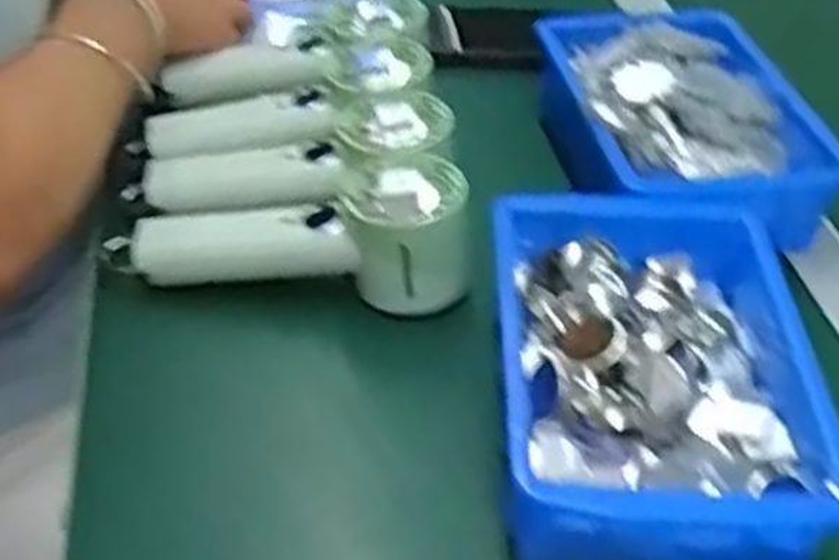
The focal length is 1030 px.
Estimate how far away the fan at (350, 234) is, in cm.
54.9
